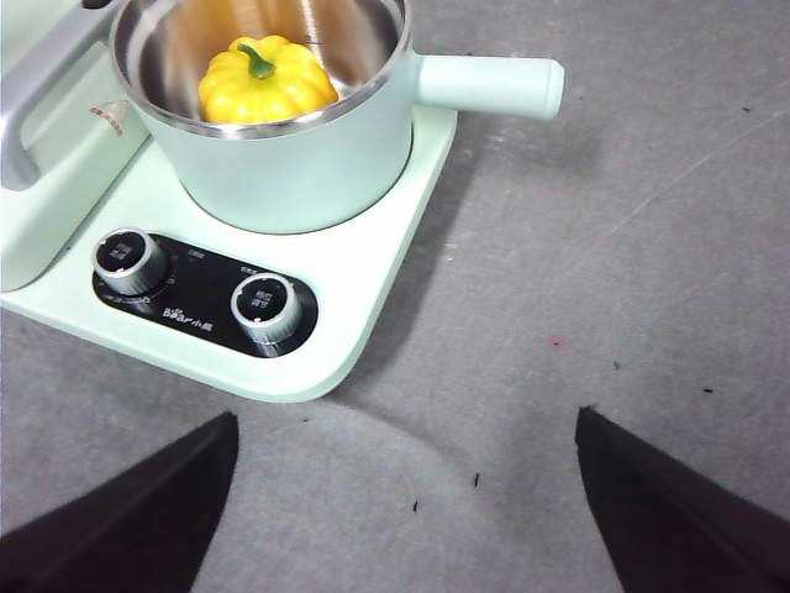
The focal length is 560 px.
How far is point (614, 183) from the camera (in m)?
0.413
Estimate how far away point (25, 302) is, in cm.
31.3
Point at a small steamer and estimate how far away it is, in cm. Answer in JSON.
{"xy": [298, 147], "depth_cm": 27.1}
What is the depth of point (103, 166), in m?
0.340
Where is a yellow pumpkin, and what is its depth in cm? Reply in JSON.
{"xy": [268, 80], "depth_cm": 32.1}
